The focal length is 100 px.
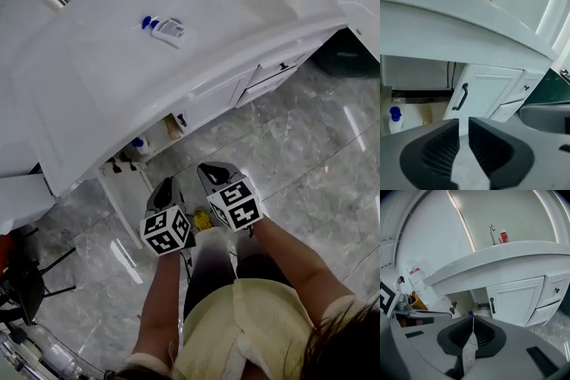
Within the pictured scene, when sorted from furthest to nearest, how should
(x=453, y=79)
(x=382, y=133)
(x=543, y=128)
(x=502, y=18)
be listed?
(x=453, y=79) → (x=382, y=133) → (x=502, y=18) → (x=543, y=128)

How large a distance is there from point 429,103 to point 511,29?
610 mm

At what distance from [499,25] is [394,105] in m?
0.64

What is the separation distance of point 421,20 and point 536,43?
35.6 cm

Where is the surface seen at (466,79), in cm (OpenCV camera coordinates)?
(-2.4, -4.3, 28.4)

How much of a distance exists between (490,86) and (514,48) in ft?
0.53

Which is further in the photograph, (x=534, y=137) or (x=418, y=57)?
(x=418, y=57)

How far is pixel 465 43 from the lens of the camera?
194 mm

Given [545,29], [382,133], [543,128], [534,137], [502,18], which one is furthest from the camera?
[545,29]

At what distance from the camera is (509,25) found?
0.614ft

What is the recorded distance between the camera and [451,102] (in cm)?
34.8

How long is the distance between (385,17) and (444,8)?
0.297ft

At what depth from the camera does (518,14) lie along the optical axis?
916 millimetres

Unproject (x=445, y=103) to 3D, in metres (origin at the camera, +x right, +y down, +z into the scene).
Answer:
(-0.197, 0.060, 0.696)

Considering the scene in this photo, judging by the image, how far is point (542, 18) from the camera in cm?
118.6

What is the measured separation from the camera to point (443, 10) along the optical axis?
107 millimetres

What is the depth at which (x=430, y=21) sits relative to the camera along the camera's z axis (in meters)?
0.13

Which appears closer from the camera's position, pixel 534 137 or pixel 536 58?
pixel 534 137

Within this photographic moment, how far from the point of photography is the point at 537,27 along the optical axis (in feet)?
4.18

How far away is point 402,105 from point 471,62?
52.3 cm

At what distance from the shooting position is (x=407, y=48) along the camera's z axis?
0.14 meters

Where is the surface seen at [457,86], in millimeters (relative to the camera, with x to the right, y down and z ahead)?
(-53, -24, 307)

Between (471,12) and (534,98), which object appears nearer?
(471,12)
